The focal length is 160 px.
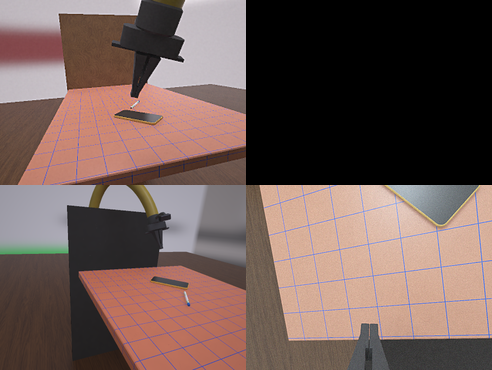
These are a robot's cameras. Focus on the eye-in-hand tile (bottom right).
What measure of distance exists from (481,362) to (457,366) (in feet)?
0.275

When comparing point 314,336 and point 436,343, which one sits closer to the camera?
point 314,336

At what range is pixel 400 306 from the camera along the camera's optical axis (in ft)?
0.857

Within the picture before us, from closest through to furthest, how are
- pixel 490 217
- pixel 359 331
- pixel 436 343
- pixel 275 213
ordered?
pixel 490 217 < pixel 359 331 < pixel 275 213 < pixel 436 343

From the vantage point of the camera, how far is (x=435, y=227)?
9.25 inches

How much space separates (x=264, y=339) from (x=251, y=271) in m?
0.600

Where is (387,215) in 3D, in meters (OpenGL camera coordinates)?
(0.029, 0.096, -0.251)

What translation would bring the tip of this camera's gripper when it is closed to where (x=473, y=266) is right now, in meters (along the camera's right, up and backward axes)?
(0.148, 0.065, -0.076)

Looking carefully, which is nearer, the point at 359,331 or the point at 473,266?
the point at 473,266

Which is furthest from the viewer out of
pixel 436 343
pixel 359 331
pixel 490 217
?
pixel 436 343

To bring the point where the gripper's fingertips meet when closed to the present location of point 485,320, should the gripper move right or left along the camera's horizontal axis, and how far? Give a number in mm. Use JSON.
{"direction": "right", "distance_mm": 167}

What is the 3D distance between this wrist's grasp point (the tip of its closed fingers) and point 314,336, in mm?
205

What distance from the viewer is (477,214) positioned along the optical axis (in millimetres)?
219

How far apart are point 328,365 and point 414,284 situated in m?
1.290

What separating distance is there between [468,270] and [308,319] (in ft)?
0.943

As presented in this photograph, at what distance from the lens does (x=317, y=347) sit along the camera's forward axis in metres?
1.281

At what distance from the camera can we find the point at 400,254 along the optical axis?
0.252 m

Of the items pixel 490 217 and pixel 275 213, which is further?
pixel 275 213

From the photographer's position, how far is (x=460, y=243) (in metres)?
0.228

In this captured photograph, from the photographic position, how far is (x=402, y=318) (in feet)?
0.861

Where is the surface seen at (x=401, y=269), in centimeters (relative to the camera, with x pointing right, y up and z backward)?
(5.2, 1.3, -25.5)

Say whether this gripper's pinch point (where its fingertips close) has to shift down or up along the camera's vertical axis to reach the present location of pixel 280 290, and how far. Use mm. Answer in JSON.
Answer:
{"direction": "up", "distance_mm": 22}

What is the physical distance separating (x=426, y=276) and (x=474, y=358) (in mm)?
541

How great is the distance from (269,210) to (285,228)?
5.0cm

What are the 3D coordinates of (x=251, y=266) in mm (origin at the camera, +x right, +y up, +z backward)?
(-1008, 91, -1374)

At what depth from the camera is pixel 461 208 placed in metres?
0.223

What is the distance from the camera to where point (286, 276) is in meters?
0.316
